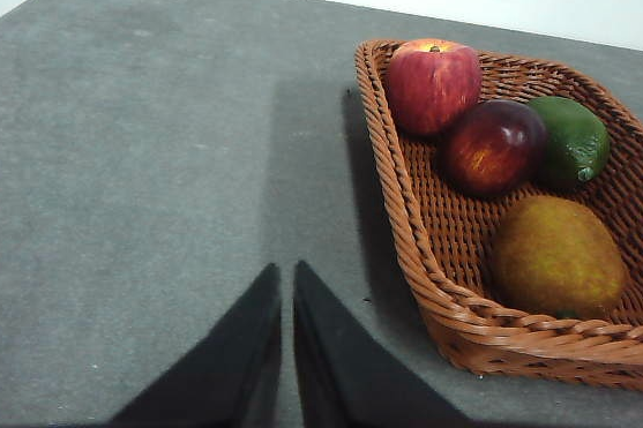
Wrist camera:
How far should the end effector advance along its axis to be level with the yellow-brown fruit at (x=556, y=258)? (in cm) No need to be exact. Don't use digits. twelve centimetres
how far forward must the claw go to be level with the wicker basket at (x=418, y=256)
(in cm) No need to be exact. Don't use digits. eight centimetres
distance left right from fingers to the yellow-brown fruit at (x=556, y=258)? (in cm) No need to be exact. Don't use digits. right: thirteen centimetres
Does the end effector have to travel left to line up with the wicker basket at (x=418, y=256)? no
